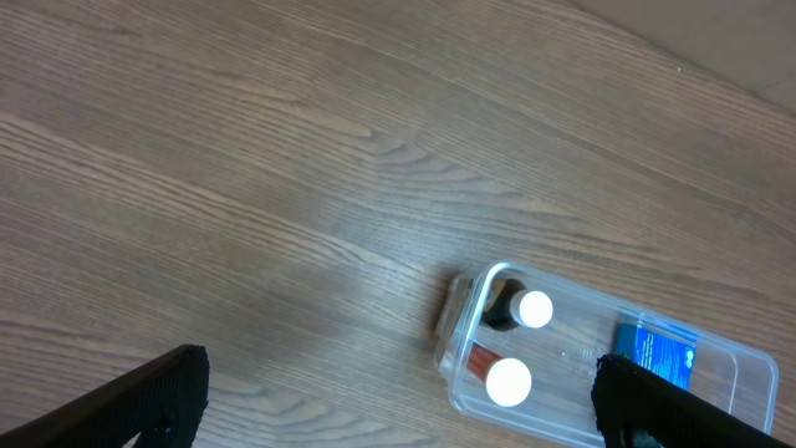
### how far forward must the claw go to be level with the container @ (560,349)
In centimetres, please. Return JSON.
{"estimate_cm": 27.6}

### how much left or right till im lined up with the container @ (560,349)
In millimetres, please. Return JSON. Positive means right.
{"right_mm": 181}

